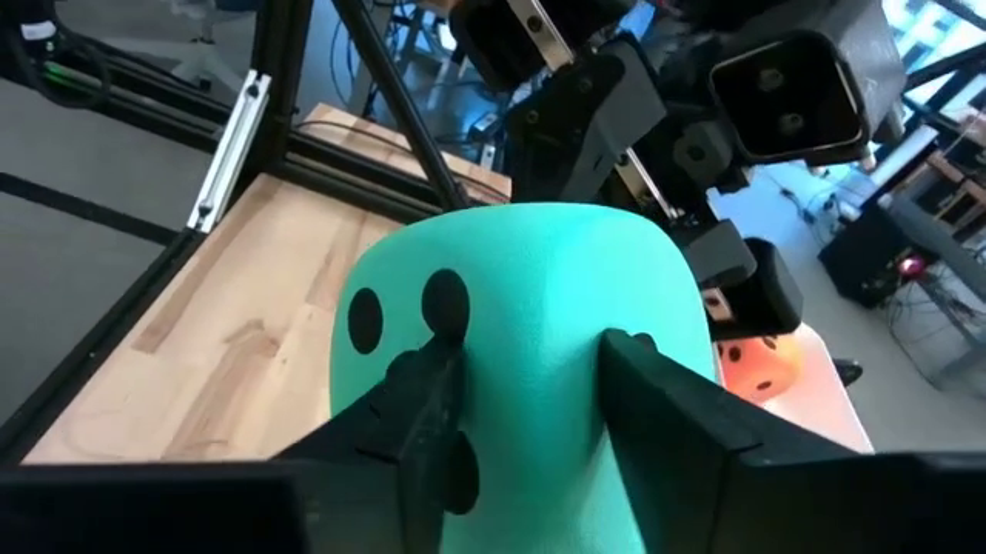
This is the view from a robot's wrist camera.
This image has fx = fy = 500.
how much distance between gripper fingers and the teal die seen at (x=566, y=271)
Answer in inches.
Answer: Roughly 0.9 in
